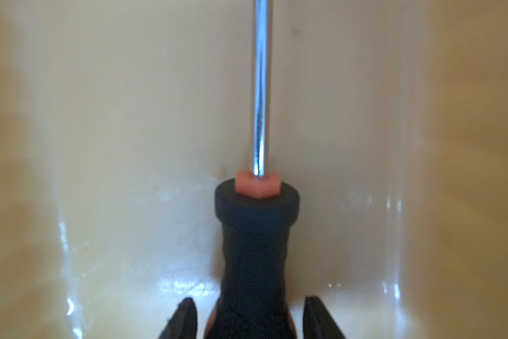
[INFO] black handle (x, y): column 254, row 255
